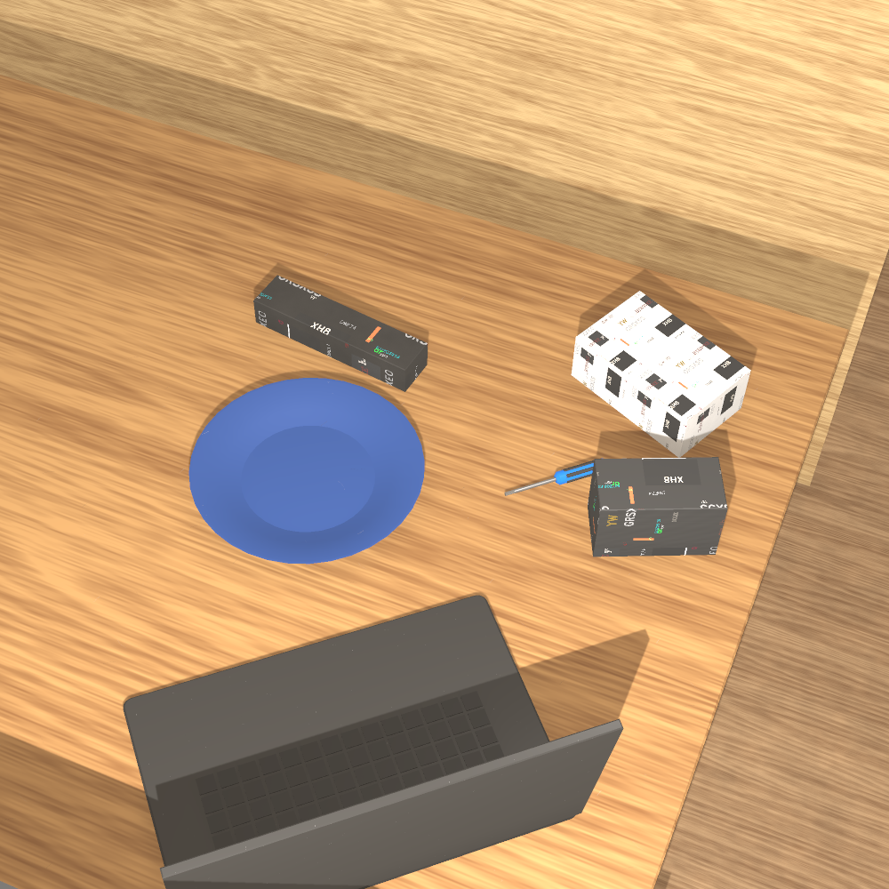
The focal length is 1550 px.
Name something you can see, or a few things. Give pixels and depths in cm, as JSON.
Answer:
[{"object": "box", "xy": [341, 332], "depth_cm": 165.8}]

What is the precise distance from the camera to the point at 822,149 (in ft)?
6.44

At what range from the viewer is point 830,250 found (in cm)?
207.8

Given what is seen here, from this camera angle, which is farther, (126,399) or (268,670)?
(126,399)

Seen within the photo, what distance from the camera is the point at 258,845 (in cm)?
109.9

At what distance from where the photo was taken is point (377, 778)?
1.36 metres

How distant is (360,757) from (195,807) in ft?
0.49

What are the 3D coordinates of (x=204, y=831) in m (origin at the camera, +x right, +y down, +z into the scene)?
(-0.206, 0.331, 1.329)

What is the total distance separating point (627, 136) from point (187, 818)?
113.8cm

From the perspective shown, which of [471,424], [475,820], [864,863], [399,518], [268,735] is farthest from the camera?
[864,863]

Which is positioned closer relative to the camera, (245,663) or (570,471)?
(245,663)

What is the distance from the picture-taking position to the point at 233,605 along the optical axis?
148.5 cm

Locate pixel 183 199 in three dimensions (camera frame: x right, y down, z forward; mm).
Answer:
(-308, -289, 1836)

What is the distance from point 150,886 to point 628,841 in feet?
1.34

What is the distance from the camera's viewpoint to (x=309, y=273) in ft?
5.79

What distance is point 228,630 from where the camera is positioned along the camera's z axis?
146.8cm

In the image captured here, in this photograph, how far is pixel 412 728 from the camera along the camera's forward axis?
1.39 metres

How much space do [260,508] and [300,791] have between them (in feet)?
1.04
